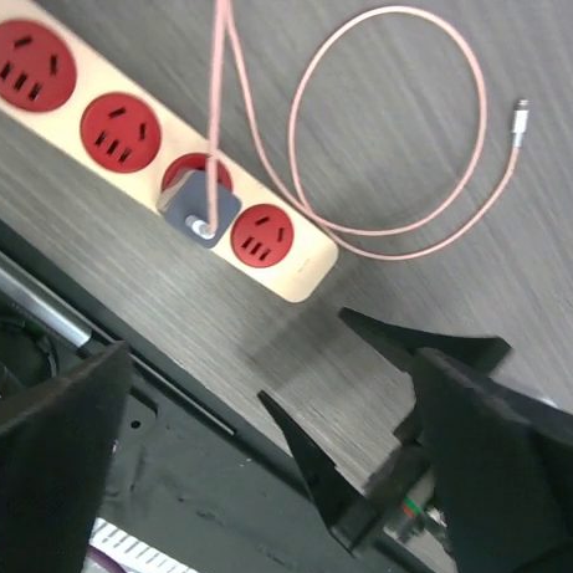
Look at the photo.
A person faces the camera. To push the cream power strip seen at (4, 49) toward the grey-white plug seen at (521, 112), which way should they slide it, their left or right?
left
If the grey-white plug seen at (521, 112) were in the middle of the frame, which direction, right or left, would the camera turn to put the cream power strip seen at (4, 49) there instead?
left
In a depth image where larger numbers mean farther from the camera, which would have the larger value, the cream power strip seen at (4, 49) or the grey-white plug seen at (521, 112)?
the grey-white plug
If a function returns true when its first argument is nearer the camera, does `check(the grey-white plug seen at (521, 112), the cream power strip seen at (4, 49))` return true?
no
